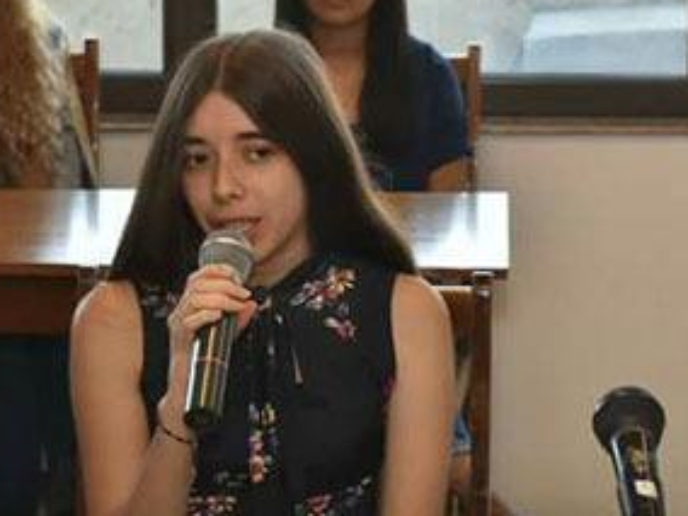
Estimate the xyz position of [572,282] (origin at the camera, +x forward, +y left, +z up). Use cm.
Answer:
(435, -43, -5)

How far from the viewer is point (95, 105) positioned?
412 centimetres

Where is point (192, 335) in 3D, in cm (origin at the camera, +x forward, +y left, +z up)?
(205, 13, -7)

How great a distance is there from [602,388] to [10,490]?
4.04 ft

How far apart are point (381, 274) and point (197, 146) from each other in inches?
9.2

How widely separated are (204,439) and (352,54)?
1900 millimetres

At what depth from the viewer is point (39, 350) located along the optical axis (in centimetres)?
373

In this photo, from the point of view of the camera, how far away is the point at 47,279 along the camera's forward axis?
3197mm

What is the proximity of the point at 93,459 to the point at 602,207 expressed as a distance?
2.18 metres

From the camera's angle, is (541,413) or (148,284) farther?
(541,413)

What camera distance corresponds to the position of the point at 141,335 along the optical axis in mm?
2338

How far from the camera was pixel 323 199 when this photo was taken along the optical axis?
2412 millimetres

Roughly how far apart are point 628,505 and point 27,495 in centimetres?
232

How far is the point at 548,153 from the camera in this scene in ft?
14.1

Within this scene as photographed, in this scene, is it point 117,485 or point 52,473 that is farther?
point 52,473

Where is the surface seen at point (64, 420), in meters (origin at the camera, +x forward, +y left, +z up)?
(3.79, 0.46, -0.27)

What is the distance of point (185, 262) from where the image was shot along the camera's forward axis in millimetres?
2387

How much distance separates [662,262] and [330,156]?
203cm

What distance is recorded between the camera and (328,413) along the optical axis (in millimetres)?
2358

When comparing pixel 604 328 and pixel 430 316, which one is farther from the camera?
pixel 604 328

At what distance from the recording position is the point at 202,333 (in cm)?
200
